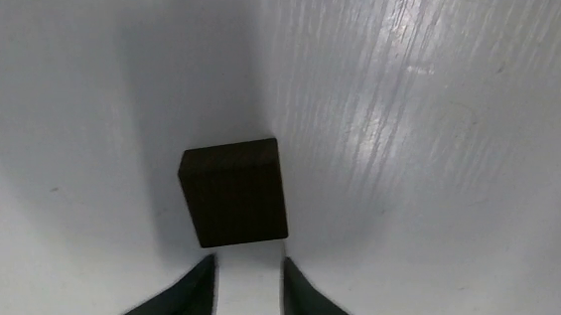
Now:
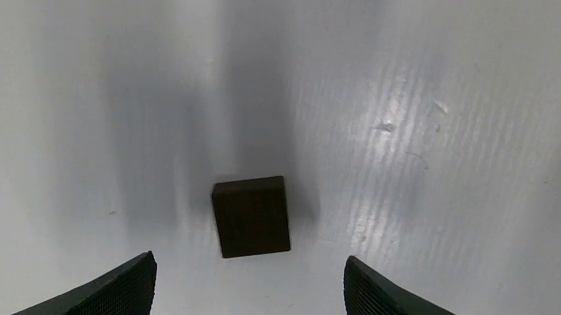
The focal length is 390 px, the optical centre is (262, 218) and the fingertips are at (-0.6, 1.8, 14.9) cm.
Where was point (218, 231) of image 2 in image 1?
[192, 218]
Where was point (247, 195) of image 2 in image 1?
[227, 172]
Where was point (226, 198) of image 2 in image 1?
[199, 177]
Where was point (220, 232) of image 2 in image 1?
[195, 219]
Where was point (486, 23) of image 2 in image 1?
out of view
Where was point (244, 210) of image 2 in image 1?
[224, 190]
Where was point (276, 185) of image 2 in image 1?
[267, 158]
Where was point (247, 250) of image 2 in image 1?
[231, 239]
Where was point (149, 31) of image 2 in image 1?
out of view
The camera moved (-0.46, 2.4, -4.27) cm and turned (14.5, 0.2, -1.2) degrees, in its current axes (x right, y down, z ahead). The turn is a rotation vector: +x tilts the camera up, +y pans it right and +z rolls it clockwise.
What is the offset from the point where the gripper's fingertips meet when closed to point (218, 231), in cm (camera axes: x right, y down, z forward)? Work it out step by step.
Same point in image 1: (192, 218)
Lens distortion: small
Without the rotation = (192, 218) rotated by (-14.5, -0.2, 1.2) degrees = (187, 317)
Shift in y = 317 - 231 = 86 px
Pixels from centre = 317 - 218 = 99 px
Depth = (focal length * move down - pixels from centre * move ahead) / shift = (390 * 2.4 - 99 * (-4.27)) / 86 = (936 - (-422.73)) / 86 = 1358.73 / 86 = 15.8 cm
Right of the camera = (x - centre x) * depth / focal length = (218 - 262) * 15.8 / 390 = -1.8 cm
Down from the camera = (y - centre y) * depth / focal length = (231 - 218) * 15.8 / 390 = 0.5 cm
Offset = (right, down, depth) - fingertips = (-1.8, 0.5, 15.8) - (-0.6, 1.8, 14.9) = (-1.2, -1.3, 0.9) cm
Would the fingertips close on that exact spot? maybe
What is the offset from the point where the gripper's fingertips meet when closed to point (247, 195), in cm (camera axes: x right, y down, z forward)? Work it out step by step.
Same point in image 1: (227, 172)
Lens distortion: small
Without the rotation = (227, 172) rotated by (-14.5, -0.2, 1.2) degrees = (225, 270)
Shift in y = 270 - 195 = 75 px
Pixels from centre = 270 - 218 = 52 px
Depth = (focal length * move down - pixels from centre * move ahead) / shift = (390 * 2.4 - 52 * (-4.27)) / 75 = (936 - (-222.04)) / 75 = 1158.04 / 75 = 15.4 cm
Right of the camera = (x - centre x) * depth / focal length = (247 - 262) * 15.4 / 390 = -0.6 cm
Down from the camera = (y - centre y) * depth / focal length = (195 - 218) * 15.4 / 390 = -0.9 cm
Offset = (right, down, depth) - fingertips = (-0.6, -0.9, 15.4) - (-0.6, 1.8, 14.9) = (0.0, -2.7, 0.5) cm
Would the fingertips close on that exact spot? no
